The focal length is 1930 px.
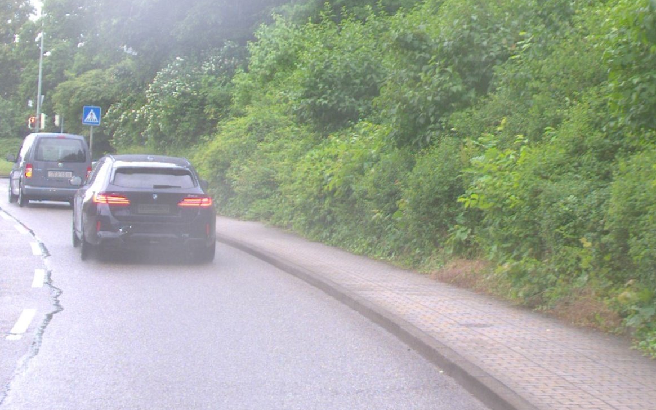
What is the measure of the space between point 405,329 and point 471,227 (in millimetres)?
7494

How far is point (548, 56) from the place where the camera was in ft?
78.0

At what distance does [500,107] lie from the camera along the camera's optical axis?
26.3 meters

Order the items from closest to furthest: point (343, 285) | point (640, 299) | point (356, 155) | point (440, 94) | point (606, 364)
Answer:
point (606, 364)
point (640, 299)
point (343, 285)
point (440, 94)
point (356, 155)

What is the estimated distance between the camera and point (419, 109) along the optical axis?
27813 millimetres

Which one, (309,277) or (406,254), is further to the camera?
(406,254)

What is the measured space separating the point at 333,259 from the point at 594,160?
6857 millimetres

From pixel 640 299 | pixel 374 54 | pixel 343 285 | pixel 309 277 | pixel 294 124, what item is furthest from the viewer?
pixel 294 124

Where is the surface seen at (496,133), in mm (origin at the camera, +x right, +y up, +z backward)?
(2239, 947, -25624)

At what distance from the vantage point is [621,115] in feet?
68.0

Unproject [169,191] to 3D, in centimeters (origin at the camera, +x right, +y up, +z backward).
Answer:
(-217, 19, -2644)

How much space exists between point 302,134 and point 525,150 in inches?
857

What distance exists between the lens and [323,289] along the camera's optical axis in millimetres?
22527

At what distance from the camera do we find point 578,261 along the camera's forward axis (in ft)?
62.7

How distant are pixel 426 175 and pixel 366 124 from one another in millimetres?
7917

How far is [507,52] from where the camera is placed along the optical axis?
26.5m

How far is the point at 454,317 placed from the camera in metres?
18.0

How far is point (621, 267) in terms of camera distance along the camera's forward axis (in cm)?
1777

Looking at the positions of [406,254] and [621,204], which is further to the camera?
[406,254]

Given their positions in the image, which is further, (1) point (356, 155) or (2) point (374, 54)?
(2) point (374, 54)

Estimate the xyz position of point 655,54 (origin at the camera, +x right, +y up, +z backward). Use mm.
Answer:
(3127, 1422, -18336)

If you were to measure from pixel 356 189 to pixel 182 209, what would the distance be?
17.7 feet

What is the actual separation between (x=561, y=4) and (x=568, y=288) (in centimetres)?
578
